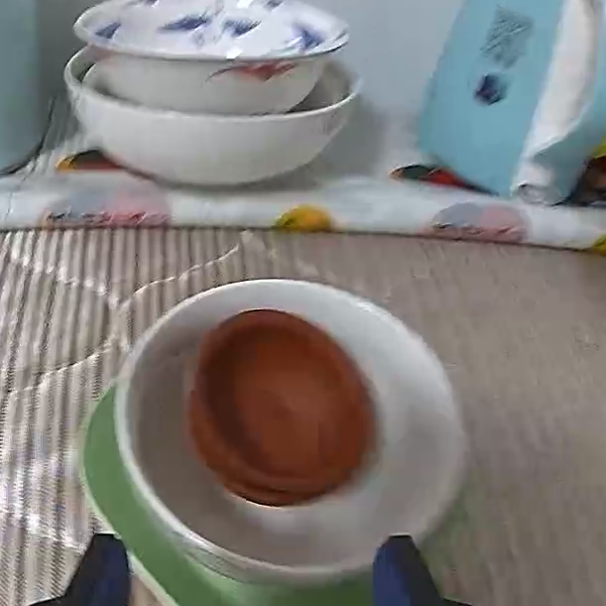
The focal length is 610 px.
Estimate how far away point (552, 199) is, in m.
0.418
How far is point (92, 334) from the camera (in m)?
0.313
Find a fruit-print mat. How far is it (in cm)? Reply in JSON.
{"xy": [223, 207], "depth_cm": 36.0}
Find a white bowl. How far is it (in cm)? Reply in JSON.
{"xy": [410, 429], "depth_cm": 22.8}
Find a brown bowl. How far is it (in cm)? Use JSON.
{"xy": [278, 416], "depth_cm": 23.5}
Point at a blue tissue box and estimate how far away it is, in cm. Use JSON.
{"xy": [534, 66], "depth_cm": 34.6}
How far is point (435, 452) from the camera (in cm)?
21.7
